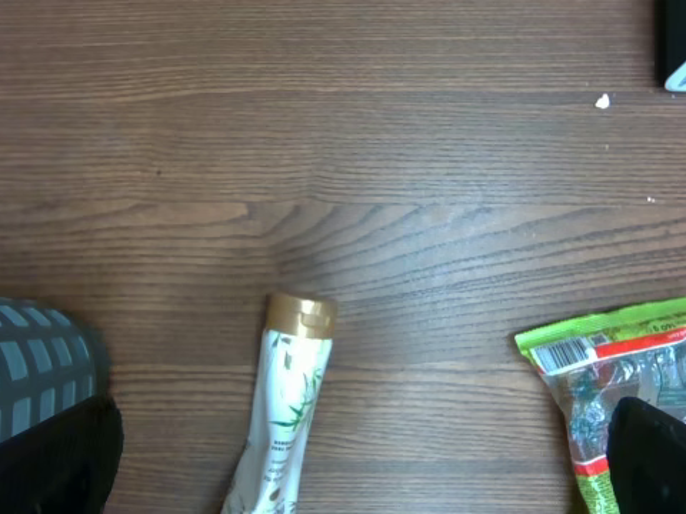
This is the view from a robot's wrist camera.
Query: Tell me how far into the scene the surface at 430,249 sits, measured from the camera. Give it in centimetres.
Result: About 35.2 cm.
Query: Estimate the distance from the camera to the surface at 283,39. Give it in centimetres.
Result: 36.6 cm.
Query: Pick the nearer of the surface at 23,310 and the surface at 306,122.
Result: The surface at 23,310, by the look of it.
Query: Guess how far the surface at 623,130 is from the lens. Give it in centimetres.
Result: 35.4 cm, roughly.
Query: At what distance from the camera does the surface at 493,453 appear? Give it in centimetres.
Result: Depth: 34.2 cm.
